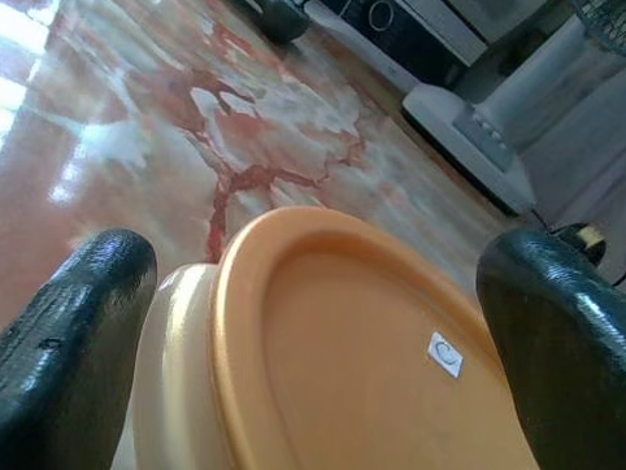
Which is nearer in depth, the point at x=173, y=212 or the point at x=624, y=403?
the point at x=624, y=403
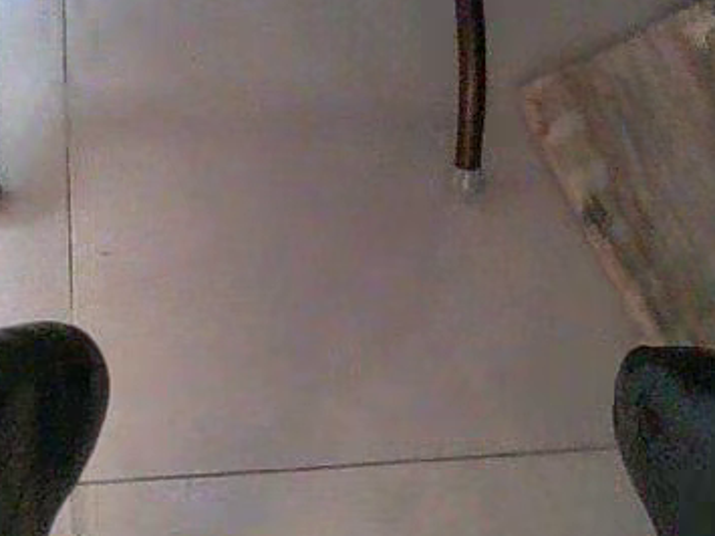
Which is nearer in depth, the point at x=73, y=148 or the point at x=679, y=528?
the point at x=679, y=528
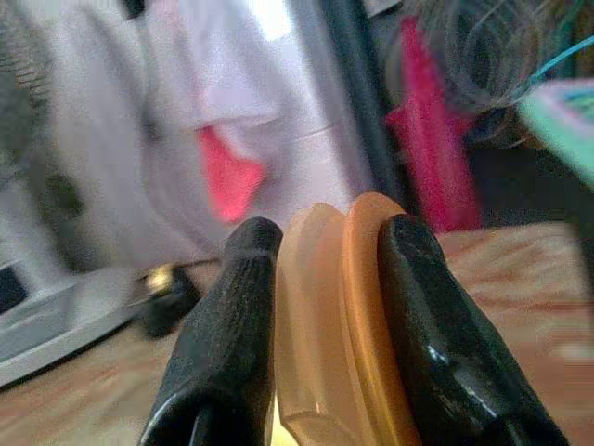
Which is nearer in depth, the point at x=573, y=287 or the point at x=58, y=303?
the point at x=573, y=287
